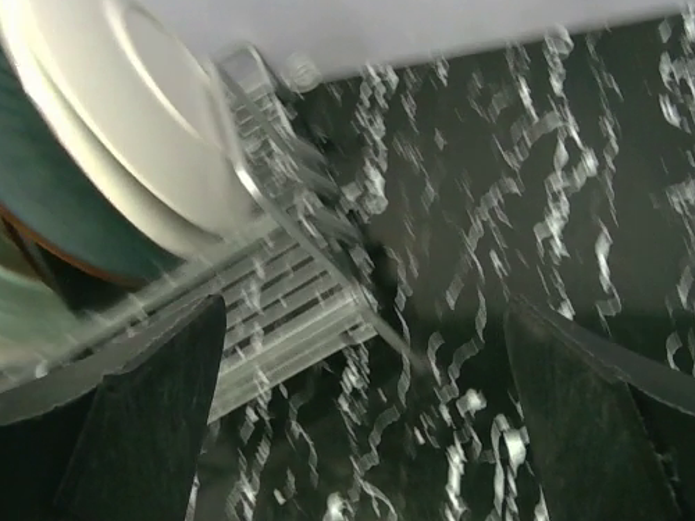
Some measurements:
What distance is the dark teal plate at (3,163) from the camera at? 26.5 centimeters.
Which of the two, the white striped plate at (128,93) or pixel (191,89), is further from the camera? Pixel (191,89).
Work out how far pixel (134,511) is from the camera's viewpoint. 9.6 centimeters.
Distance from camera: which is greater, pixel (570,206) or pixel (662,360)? Pixel (570,206).
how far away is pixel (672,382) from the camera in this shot 8.5 centimeters.
